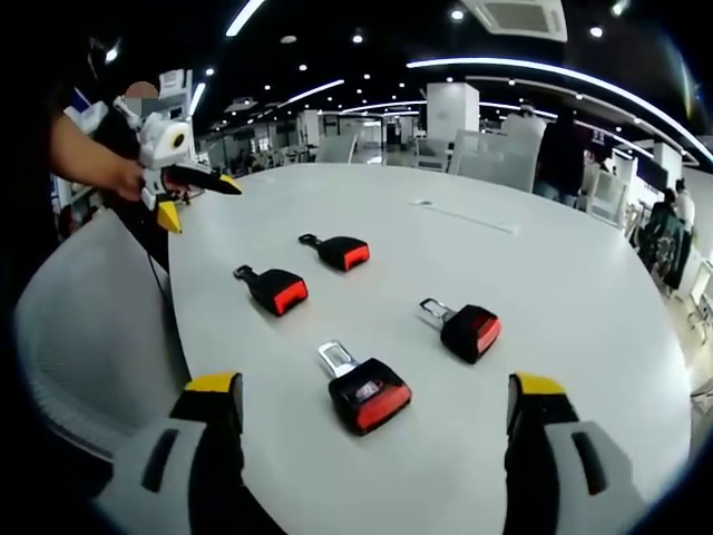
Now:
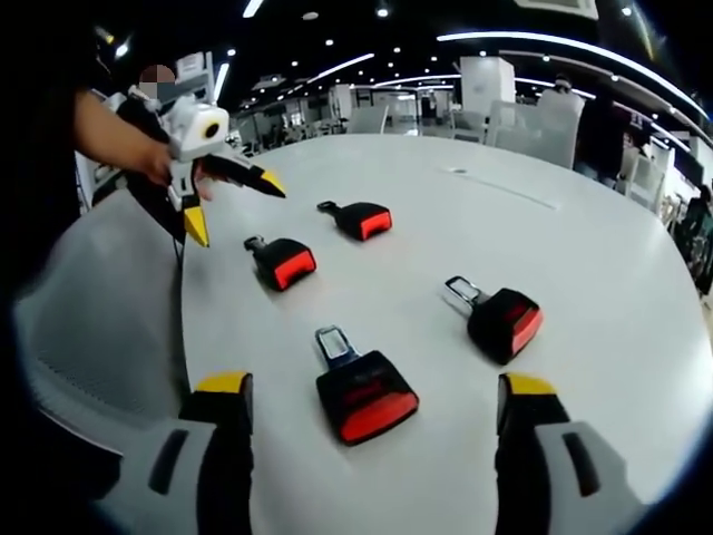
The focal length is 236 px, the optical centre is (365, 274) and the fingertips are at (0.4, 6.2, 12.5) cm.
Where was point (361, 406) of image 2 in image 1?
[369, 399]
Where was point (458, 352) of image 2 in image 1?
[435, 356]
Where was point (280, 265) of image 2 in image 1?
[278, 294]
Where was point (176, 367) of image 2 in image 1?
[180, 384]
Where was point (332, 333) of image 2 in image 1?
[333, 347]
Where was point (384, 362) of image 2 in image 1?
[382, 366]
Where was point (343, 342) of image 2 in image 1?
[345, 353]
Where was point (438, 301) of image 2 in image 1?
[414, 319]
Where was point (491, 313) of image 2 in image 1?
[459, 325]
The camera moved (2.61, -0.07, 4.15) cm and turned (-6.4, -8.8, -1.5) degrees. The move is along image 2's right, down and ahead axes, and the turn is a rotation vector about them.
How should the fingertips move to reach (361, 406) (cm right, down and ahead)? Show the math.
Match in image 1: (369, 399)
Lens distortion: significant, but it mostly cancels in the depth
Corrected for the turn = (369, 399) rotated by (6.4, 8.8, 1.5) degrees = (402, 369)
Shift in x = 402 - 361 = 41 px
Pixels from centre = 402 - 365 = 37 px
Depth = (focal length · move right - pixels from centre · move ahead) / shift = (236 · 2.61 - 37 · 4.15) / 41 = (615.96 - 153.55) / 41 = 462.41 / 41 = 11.3 cm
Right of the camera ≈ -0.2 cm
Down from the camera ≈ 7.1 cm
Offset = (right, down, depth) - fingertips = (-0.2, 7.1, 11.3) - (0.4, 6.2, 12.5) = (-0.6, 0.9, -1.2) cm
Between the fingers? yes
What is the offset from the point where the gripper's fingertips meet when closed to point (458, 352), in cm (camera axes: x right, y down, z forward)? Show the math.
Match in image 1: (435, 356)
Lens distortion: small
Corrected for the turn = (435, 356) rotated by (6.4, 8.8, 1.5) degrees = (472, 334)
Shift in y = 334 - 352 = -18 px
Pixels from centre = 334 - 274 = 60 px
Depth = (focal length · move down - pixels from centre · move ahead) / shift = (236 · (-0.07) - 60 · 4.15) / (-18) = (-16.52 - 249) / (-18) = -265.52 / (-18) = 14.8 cm
Right of the camera ≈ 6.4 cm
Down from the camera ≈ 5.4 cm
Offset = (right, down, depth) - fingertips = (6.4, 5.4, 14.8) - (0.4, 6.2, 12.5) = (6.0, -0.8, 2.3) cm
Between the fingers? no
